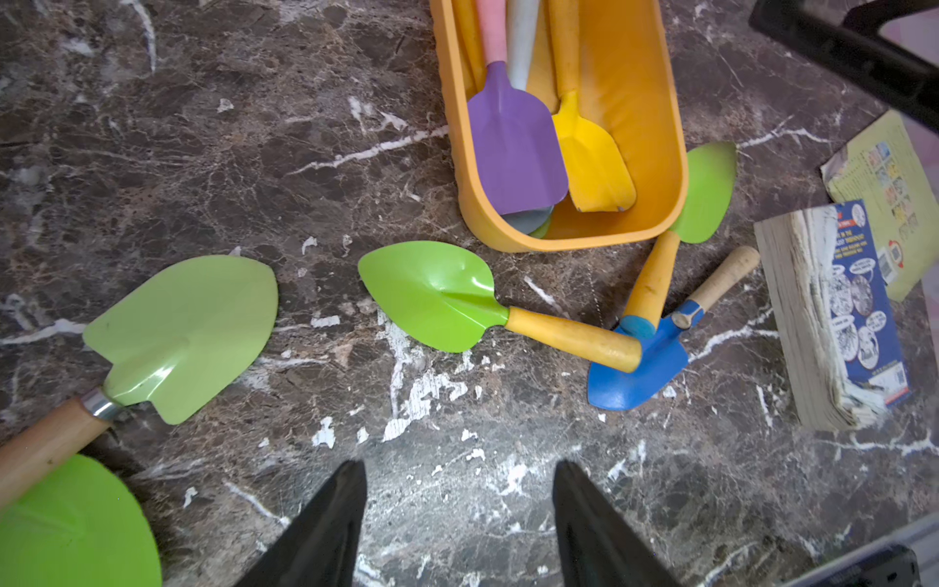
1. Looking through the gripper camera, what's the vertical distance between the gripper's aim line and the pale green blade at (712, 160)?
up by 2 inches
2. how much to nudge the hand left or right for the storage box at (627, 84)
right by 5 inches
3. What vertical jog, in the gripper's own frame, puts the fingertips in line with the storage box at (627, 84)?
up by 4 inches
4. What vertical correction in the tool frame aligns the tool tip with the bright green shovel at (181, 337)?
down by 1 inch
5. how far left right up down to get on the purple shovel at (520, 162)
right by 2 inches, up by 2 inches
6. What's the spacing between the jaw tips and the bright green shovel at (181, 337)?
8 inches
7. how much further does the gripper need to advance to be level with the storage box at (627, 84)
9 inches
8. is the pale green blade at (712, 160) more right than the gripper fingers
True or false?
true
